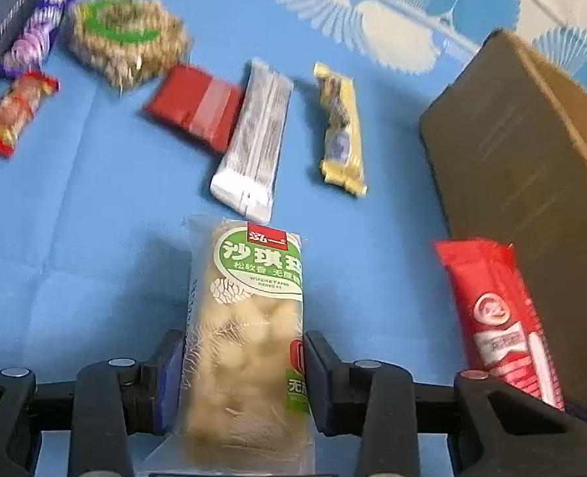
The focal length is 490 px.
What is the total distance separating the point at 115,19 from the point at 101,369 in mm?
283

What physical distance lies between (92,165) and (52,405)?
0.195 metres

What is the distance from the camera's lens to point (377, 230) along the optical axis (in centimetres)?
34.1

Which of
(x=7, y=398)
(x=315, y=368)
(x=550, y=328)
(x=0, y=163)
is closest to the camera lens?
(x=7, y=398)

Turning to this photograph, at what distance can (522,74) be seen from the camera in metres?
0.342

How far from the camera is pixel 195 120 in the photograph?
294mm

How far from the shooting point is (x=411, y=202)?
38.4cm

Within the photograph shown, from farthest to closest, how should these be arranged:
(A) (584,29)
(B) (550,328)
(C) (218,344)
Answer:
(A) (584,29) > (B) (550,328) > (C) (218,344)

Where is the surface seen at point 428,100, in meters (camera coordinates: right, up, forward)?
(0.154, 0.154, 0.521)

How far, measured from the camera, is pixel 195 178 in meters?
0.282

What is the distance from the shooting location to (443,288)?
33.8 centimetres

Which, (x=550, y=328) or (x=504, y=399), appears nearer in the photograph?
(x=504, y=399)

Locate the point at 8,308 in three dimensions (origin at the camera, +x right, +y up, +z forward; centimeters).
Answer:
(-12.2, -3.1, 18.3)

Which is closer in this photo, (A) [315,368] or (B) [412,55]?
(A) [315,368]

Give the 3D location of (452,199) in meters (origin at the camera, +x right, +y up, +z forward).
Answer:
(0.133, 0.031, 0.391)

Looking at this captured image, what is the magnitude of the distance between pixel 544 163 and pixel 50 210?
0.309 m

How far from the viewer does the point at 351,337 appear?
0.884ft

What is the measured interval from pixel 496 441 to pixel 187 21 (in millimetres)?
408

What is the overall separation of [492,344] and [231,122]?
220 mm

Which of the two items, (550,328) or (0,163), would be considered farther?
(550,328)

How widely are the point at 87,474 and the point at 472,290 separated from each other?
0.156 meters

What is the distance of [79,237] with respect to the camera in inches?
8.74

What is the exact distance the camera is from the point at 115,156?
263mm
